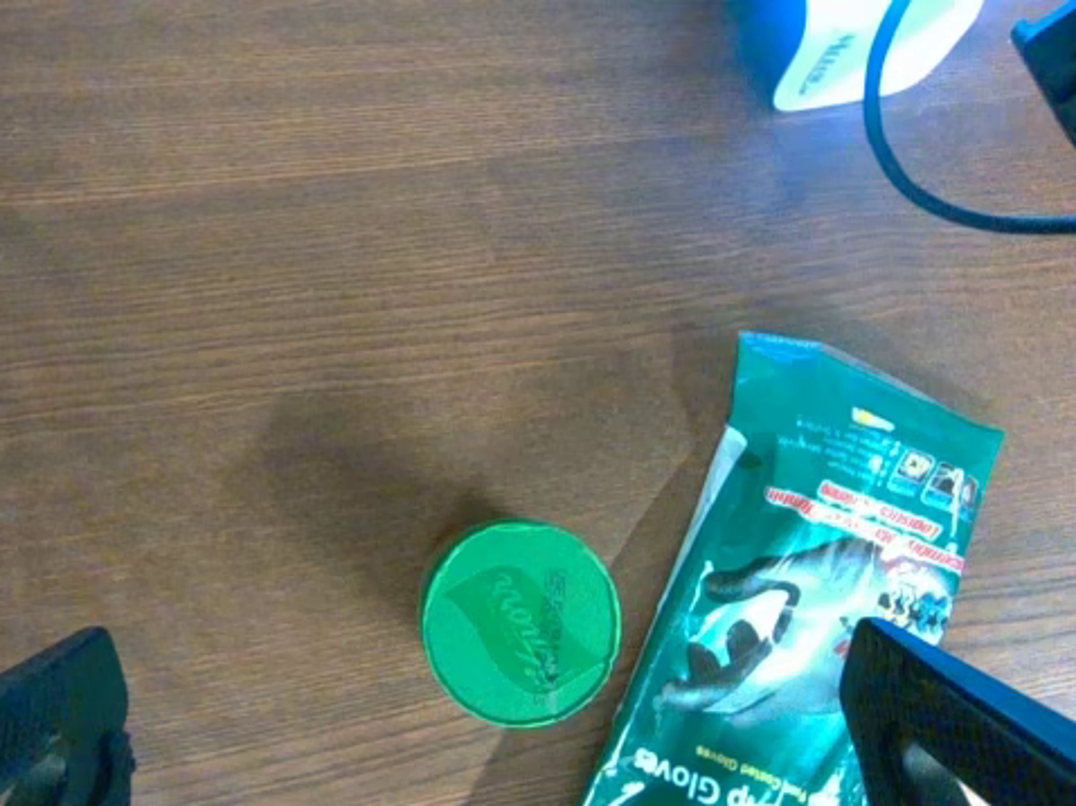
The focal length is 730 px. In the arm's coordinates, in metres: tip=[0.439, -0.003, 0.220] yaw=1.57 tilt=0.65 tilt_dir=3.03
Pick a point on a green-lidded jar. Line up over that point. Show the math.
Green-lidded jar: pixel (518, 593)
Where the gripper would land: (446, 594)
Error right in the image ≈ 0.024 m
Error up in the image ≈ 0.001 m
Image right, in the arm's axes = (cos(yaw), sin(yaw)) = (cos(1.57), sin(1.57)) = (0.001, 1.000)
Image up, in the arm's axes = (-sin(yaw), cos(yaw)) = (-1.000, 0.001)
Move = error right × image right + error up × image up = 0.024 × (0.001, 1.000) + 0.001 × (-1.000, 0.001) = (-0.001, 0.024) m
Target = tip + move = (0.439, -0.003) + (-0.001, 0.024) = (0.438, 0.021) m
Distance to move = √((-0.001)² + 0.024²) = 0.024 m
Lined up before the move (within 0.02 m)? 0.024 ≥ 0.02, so no
